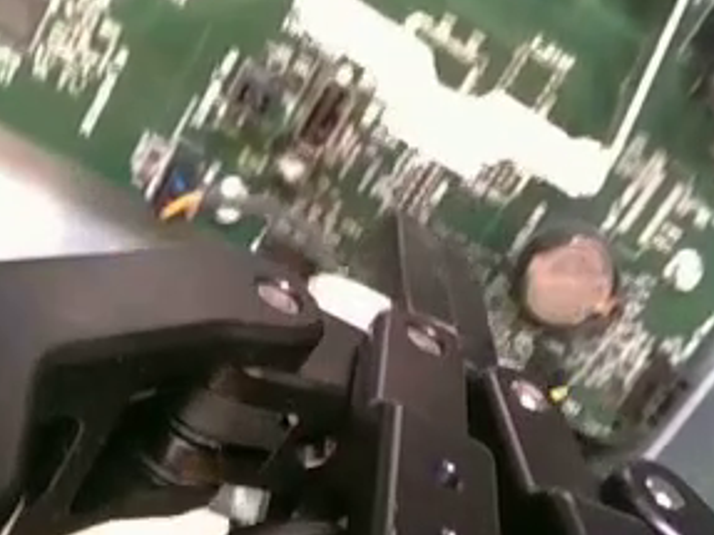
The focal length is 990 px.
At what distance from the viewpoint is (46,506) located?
0.298 feet

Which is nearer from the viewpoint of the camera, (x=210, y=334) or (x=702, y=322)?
(x=210, y=334)

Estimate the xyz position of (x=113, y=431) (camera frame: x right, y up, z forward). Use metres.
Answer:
(-0.025, -0.017, 0.102)

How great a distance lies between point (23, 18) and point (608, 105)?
4.50 inches

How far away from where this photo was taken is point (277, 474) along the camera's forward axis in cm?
11.0

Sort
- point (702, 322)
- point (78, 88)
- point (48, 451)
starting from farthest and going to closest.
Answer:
point (702, 322) → point (78, 88) → point (48, 451)

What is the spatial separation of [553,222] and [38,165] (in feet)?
0.356

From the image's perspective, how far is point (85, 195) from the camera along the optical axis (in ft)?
0.694

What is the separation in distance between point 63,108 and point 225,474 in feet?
0.358

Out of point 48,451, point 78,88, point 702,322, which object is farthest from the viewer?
point 702,322

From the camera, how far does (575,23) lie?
7.65 inches

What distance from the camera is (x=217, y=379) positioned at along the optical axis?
0.102m

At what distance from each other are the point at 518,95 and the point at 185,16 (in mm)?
67

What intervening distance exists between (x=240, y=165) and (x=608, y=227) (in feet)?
0.259

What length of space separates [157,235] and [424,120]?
7.7 centimetres

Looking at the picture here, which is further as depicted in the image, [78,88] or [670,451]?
[670,451]

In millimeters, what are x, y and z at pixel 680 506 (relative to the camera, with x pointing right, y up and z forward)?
(39, -29, 115)

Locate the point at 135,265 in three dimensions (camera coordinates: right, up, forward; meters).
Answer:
(-0.023, 0.000, 0.102)

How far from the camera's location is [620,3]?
19.4 cm

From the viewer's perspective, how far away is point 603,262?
0.207 m

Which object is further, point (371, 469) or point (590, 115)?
point (590, 115)

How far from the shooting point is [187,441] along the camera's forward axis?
0.341ft

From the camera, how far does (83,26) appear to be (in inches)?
7.36
